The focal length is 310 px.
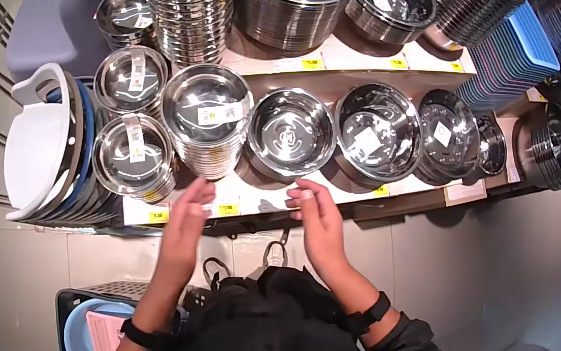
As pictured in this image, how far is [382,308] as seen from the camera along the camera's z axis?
1.263 feet

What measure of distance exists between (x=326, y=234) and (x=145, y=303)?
0.823 ft

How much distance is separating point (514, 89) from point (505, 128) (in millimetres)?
232

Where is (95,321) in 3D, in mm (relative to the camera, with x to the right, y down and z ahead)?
(-549, 461, 758)

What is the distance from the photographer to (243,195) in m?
0.60

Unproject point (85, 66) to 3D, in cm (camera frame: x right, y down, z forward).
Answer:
(-42.3, -24.6, 56.2)

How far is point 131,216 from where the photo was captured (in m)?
0.55

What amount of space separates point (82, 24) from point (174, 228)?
0.49m

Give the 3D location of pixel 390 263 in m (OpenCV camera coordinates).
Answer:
(0.560, 0.432, 1.443)

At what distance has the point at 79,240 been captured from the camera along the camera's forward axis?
1163 millimetres

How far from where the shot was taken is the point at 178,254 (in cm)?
34.3

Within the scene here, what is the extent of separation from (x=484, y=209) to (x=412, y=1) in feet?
4.92

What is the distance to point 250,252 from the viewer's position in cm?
133.2

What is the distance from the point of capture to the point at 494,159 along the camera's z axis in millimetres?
757

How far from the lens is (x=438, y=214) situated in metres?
1.50

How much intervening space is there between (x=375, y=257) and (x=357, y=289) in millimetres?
1125

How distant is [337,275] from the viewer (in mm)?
400
